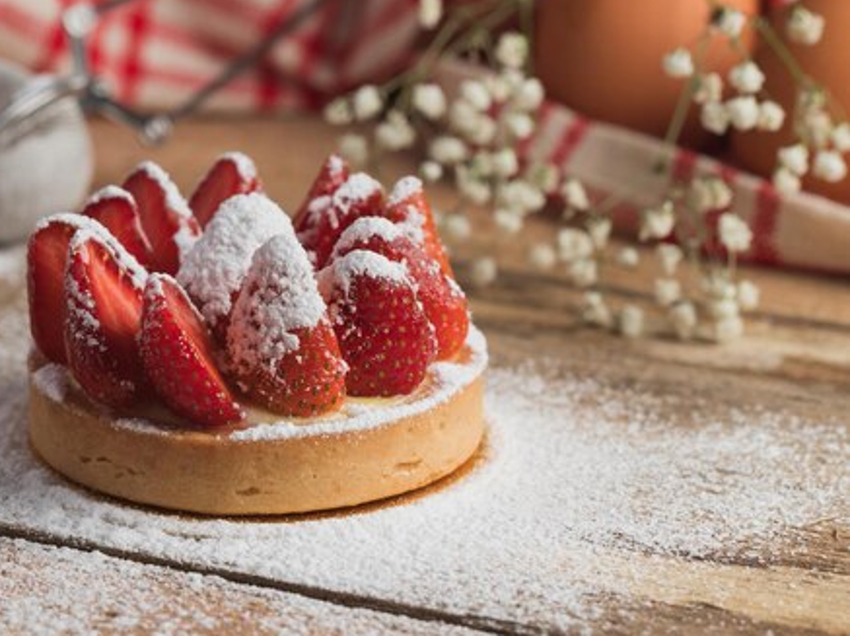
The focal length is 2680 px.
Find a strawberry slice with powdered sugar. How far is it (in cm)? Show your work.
Pixel: (104, 318)
Edge pixels: (96, 224), (113, 409)
Size in pixels = √((113 - 96)² + (409 - 224)²) = 186 px
Real size ≈ 3.3 cm
Depth = focal length × real size / size in pixels = 2680 × 3.3 / 186 = 47.5 cm
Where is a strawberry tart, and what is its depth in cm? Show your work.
Pixel: (249, 345)
Edge pixels: (32, 329), (483, 356)
Size in pixels = √((483 - 32)² + (356 - 329)²) = 452 px
Real size ≈ 8.2 cm
Depth = focal length × real size / size in pixels = 2680 × 8.2 / 452 = 48.6 cm
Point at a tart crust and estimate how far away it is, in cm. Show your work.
Pixel: (267, 446)
Edge pixels: (37, 454), (481, 438)
Size in pixels = √((481 - 37)² + (454 - 438)²) = 444 px
Real size ≈ 8.0 cm
Depth = focal length × real size / size in pixels = 2680 × 8.0 / 444 = 48.3 cm
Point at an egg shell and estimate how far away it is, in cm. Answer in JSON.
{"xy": [638, 20], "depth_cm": 63.6}
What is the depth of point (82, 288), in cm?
47.9
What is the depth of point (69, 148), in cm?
63.3
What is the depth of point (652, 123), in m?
0.646
